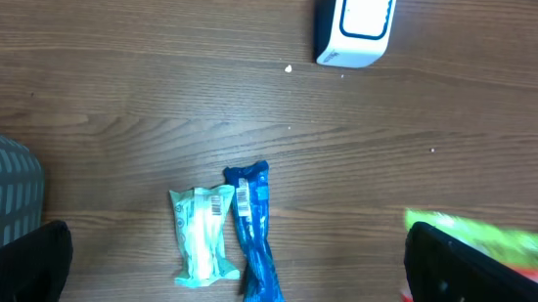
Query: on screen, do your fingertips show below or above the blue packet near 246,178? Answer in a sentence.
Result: The fingertips appear below the blue packet near 246,178 in the image.
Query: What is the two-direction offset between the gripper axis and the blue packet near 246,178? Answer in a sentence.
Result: Move the gripper 0.7 in right and 6.9 in down.
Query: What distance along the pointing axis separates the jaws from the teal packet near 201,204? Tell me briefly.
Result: Roughly 9.6 in.
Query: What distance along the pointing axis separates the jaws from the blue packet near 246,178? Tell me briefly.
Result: Approx. 11.0 in.
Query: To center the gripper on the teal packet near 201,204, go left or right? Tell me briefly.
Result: left
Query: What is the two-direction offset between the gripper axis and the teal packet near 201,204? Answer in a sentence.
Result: To center the teal packet near 201,204 on the tool axis, the gripper moves 1.6 in left and 7.5 in down.
